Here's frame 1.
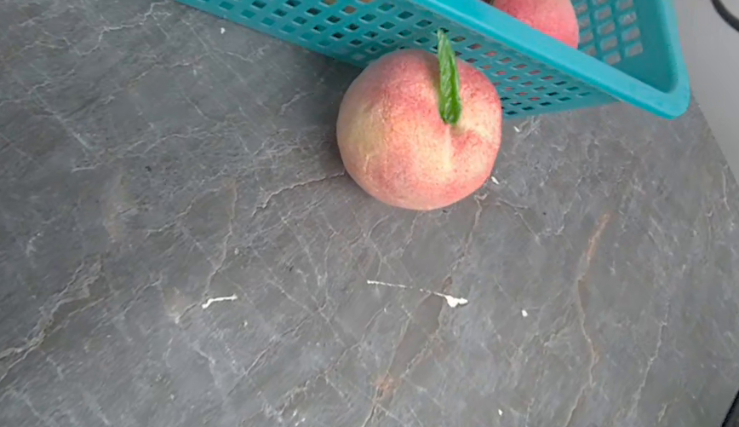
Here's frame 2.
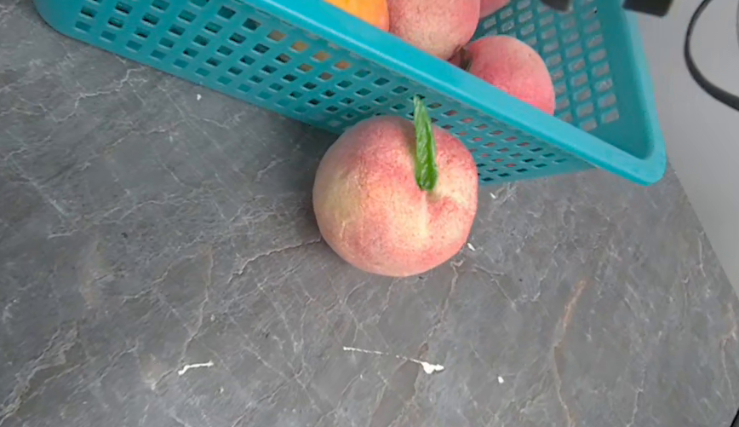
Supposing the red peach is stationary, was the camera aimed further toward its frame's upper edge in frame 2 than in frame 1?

yes

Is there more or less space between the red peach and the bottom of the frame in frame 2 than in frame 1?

less

